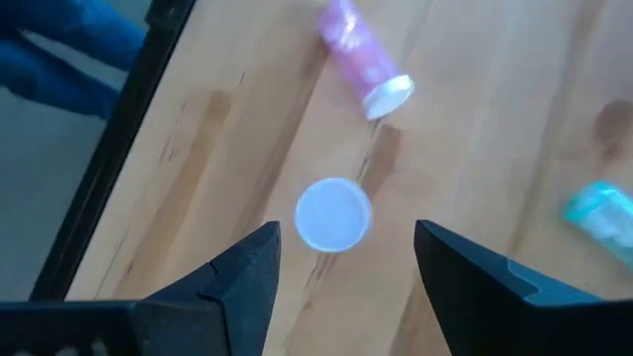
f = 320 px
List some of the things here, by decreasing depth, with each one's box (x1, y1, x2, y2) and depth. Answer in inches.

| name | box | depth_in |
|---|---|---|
| white round cap | [363, 75, 414, 121] | 6.3 |
| purple glitter tube | [318, 0, 414, 121] | 6.2 |
| teal glitter tube | [563, 181, 633, 267] | 5.8 |
| white round cap | [295, 178, 372, 252] | 4.5 |

